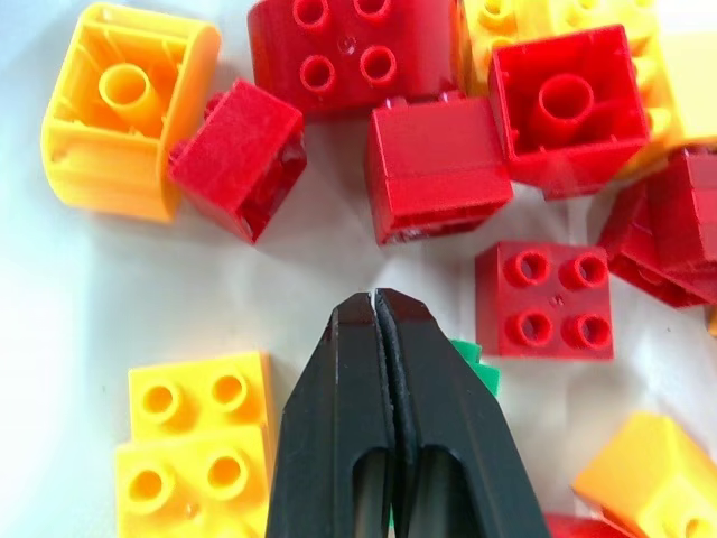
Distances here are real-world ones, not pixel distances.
Could you work out the distance between the spot at pixel (59, 129) and the spot at pixel (369, 387)? Use a full sentence.

As the crow flies, the spot at pixel (59, 129) to the spot at pixel (369, 387) is 9.0 centimetres.

Who is nearer to the camera, the spot at pixel (468, 100) or the spot at pixel (398, 372)? Use a full sentence.

Looking at the spot at pixel (468, 100) and the spot at pixel (398, 372), the camera sits closer to the spot at pixel (398, 372).

Verify: the spot at pixel (261, 247) has smaller depth from the camera than the spot at pixel (369, 387).

no

Compute the depth of the spot at pixel (622, 498) in camera coordinates. Use a full sentence.

The distance between the lens and the spot at pixel (622, 498) is 10.2 centimetres.

